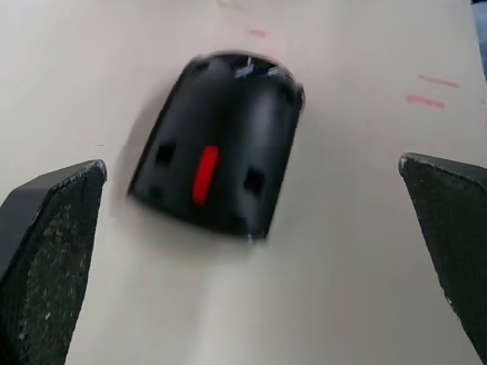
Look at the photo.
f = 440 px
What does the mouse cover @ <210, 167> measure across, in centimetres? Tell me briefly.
Looks like 5.8 centimetres.
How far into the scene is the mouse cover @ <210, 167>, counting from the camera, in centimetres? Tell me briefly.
Maybe 16.8 centimetres.
